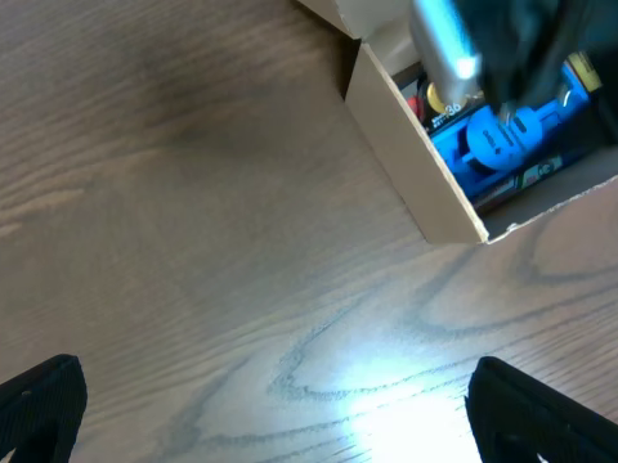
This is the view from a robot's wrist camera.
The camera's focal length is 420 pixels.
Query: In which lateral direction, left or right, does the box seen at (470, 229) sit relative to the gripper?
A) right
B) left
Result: A
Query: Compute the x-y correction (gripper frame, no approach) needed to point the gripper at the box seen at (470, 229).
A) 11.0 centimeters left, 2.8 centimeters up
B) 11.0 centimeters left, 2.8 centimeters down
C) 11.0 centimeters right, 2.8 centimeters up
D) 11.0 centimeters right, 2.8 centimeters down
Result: D
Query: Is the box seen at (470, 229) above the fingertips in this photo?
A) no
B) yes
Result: B
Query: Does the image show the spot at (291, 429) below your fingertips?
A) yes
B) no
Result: A
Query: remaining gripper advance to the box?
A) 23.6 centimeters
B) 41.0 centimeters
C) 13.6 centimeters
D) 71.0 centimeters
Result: C
